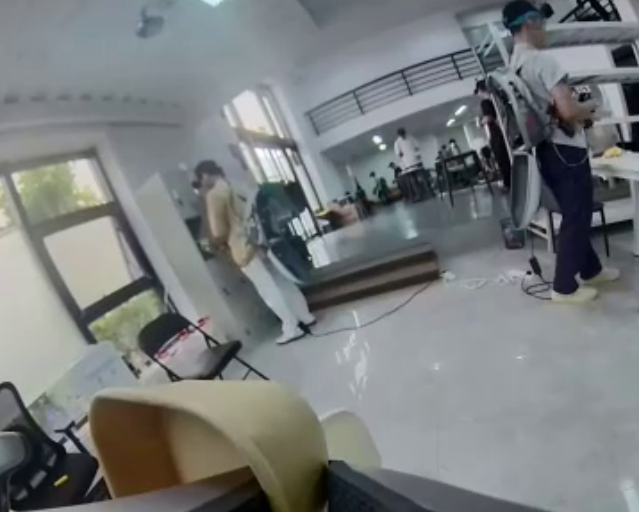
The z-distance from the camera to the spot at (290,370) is 1.80 meters.
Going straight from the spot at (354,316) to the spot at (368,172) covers 3.32 meters.
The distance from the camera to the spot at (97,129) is 2.05 meters.
